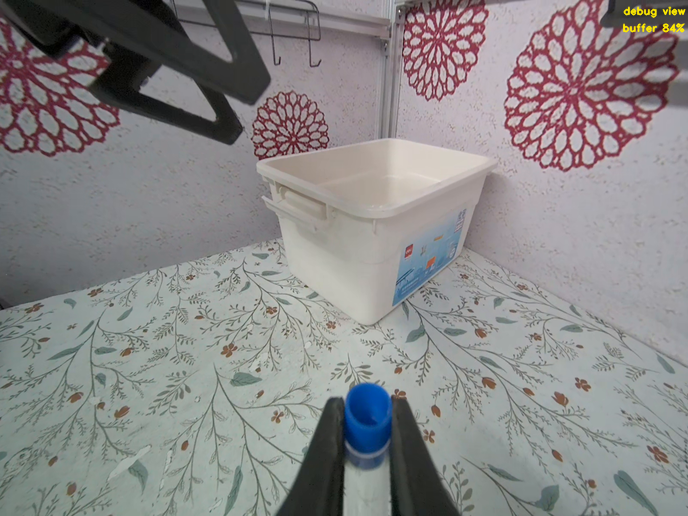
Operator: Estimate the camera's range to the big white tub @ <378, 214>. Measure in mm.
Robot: ~275 mm
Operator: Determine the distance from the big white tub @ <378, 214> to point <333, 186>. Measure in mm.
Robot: ~257 mm
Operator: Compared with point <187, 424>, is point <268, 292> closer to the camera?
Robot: no
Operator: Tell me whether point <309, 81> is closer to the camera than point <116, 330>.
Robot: no
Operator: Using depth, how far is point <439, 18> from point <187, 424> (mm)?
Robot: ~705 mm
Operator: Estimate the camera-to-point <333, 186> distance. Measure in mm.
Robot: ~514 mm
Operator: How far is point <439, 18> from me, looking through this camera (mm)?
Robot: ~527 mm
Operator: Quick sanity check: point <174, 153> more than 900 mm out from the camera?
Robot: no
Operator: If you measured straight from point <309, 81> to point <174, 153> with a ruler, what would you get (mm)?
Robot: ~282 mm
